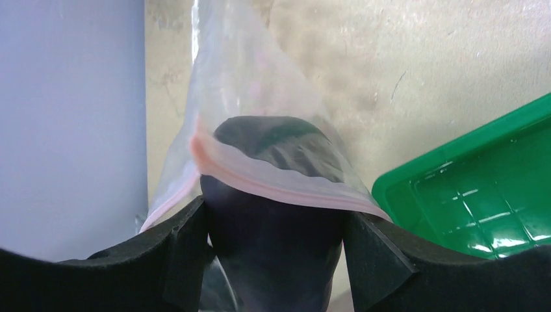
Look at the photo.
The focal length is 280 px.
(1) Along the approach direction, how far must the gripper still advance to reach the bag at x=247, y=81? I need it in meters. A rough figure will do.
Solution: I'd say 0.26 m.
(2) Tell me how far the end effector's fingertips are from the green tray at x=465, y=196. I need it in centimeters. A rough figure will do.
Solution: roughly 19 cm
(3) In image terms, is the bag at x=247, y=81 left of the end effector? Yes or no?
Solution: Yes
